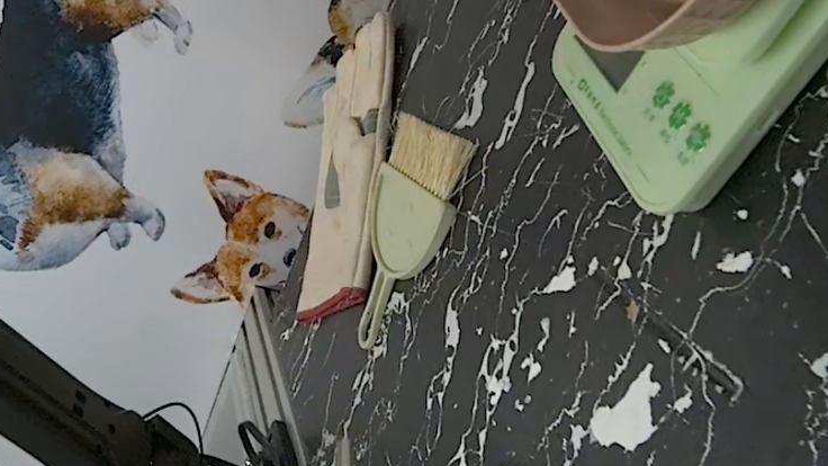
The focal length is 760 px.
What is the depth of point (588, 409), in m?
0.331
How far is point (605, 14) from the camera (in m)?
0.290
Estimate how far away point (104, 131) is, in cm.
76.1
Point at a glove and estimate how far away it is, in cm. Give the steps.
Location: (357, 104)
Edge pixels: (331, 316), (369, 22)
Size in the image = √((369 − 331)² + (316 − 22)²) = 296 px
True size ≈ 24.8 cm
Depth = focal length × true size ÷ size in the image = 760 × 24.8 ÷ 296 = 63.7 cm
